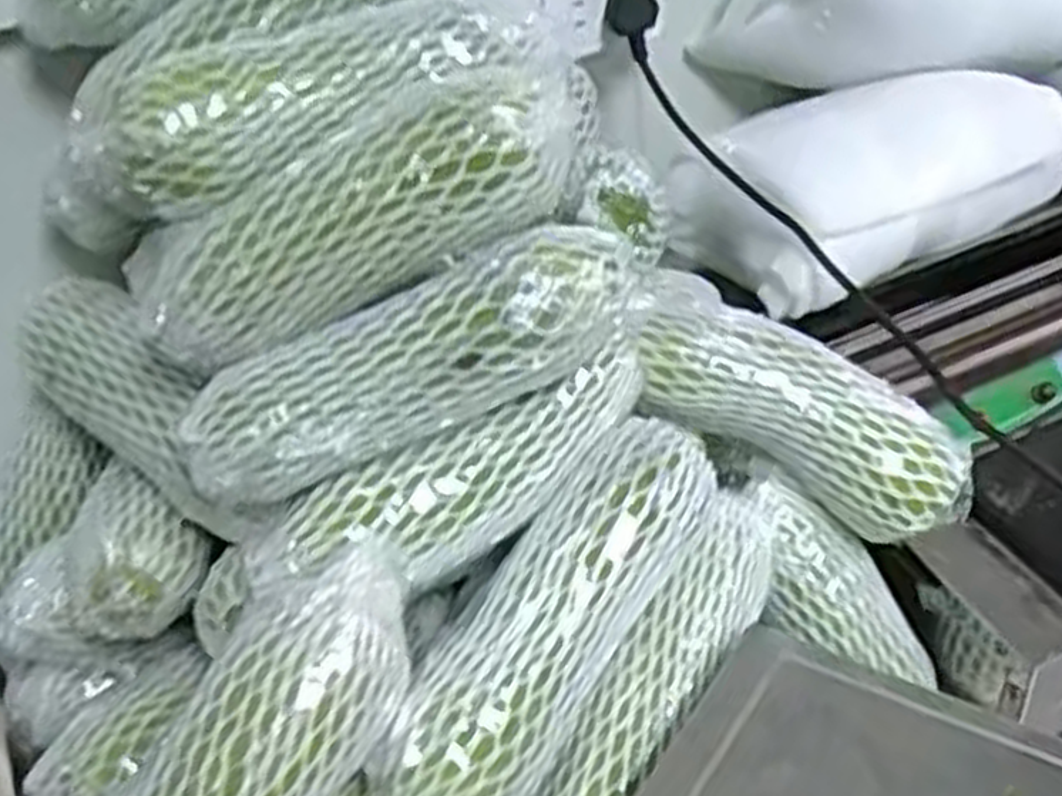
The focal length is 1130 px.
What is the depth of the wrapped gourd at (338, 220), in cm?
53.4
